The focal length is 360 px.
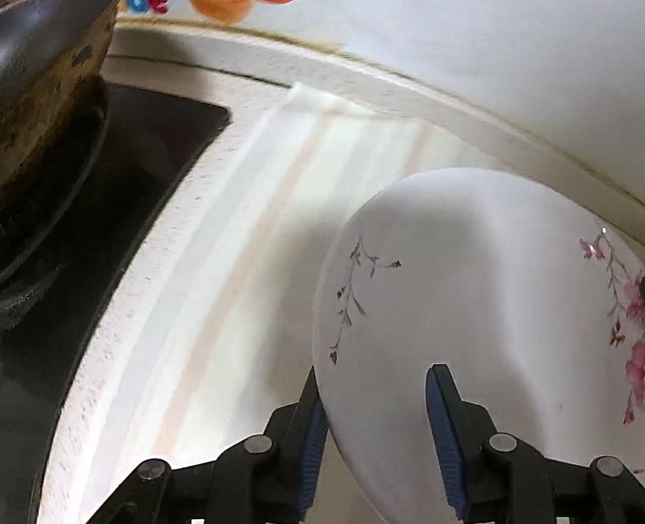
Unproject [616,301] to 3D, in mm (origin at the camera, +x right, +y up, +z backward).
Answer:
(167, -21, -155)

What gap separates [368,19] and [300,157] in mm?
143

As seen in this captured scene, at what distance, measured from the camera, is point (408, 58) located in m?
0.290

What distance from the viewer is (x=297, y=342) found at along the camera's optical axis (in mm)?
235

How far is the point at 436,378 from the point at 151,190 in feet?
0.877

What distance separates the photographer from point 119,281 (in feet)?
0.788

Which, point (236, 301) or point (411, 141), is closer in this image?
point (236, 301)

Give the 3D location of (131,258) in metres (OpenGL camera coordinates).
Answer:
(-0.148, 0.004, -0.250)

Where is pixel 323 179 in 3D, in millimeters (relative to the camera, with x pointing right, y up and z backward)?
(0, 70, -299)

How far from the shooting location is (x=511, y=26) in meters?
0.220

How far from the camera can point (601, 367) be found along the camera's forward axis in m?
0.149

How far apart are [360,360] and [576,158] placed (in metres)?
0.334

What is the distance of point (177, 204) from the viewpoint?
275mm

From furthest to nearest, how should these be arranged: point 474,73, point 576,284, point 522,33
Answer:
point 474,73, point 522,33, point 576,284

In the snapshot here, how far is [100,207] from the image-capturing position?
10.28 inches

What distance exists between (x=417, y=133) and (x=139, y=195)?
0.262 metres

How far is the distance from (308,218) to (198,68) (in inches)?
9.62

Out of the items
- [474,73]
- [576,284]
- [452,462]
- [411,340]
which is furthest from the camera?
[474,73]

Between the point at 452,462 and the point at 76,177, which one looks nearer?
the point at 452,462

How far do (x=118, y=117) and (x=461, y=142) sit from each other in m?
0.352

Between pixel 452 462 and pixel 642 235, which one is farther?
pixel 642 235

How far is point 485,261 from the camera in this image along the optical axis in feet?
0.552

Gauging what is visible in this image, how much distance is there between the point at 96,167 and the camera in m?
0.276
